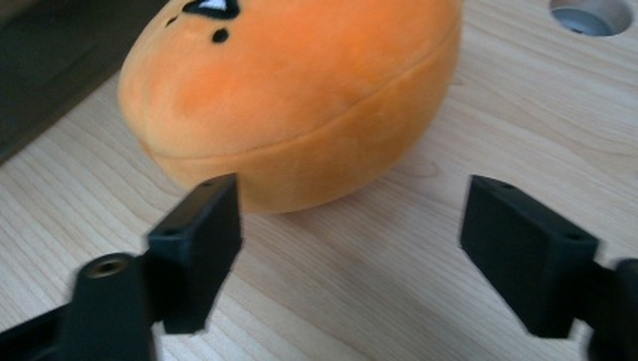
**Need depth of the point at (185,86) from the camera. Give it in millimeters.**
103 millimeters

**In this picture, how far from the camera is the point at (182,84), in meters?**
0.103 meters

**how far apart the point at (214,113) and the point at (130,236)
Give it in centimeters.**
11.1 centimeters

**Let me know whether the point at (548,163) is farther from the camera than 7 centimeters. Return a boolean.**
True

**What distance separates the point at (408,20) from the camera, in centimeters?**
10.6 centimeters

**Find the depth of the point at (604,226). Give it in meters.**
0.156 meters

